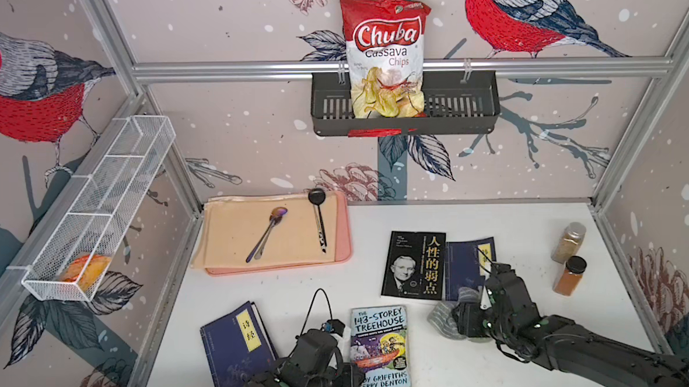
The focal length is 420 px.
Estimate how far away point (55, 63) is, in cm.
76.4
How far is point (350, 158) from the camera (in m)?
1.187
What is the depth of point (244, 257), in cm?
110.7
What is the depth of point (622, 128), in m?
1.110
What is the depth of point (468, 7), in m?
0.890
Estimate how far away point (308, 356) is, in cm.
68.6
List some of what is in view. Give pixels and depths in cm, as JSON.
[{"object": "orange packet in shelf", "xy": [89, 269], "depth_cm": 67.0}, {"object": "black portrait cover book", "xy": [414, 268], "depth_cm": 106.3}, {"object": "orange spice jar", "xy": [567, 282], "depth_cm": 100.3}, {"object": "iridescent purple spoon", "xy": [279, 212], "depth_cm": 120.5}, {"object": "black ladle spoon", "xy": [317, 196], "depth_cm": 122.9}, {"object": "red Chuba chips bag", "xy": [384, 37], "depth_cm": 83.0}]
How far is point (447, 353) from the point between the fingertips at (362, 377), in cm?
19.2
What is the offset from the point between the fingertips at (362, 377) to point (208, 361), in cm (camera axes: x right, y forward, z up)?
-32.8, 2.5, 2.6
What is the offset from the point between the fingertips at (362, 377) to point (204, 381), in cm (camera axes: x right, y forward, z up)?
-33.4, 2.1, -1.4
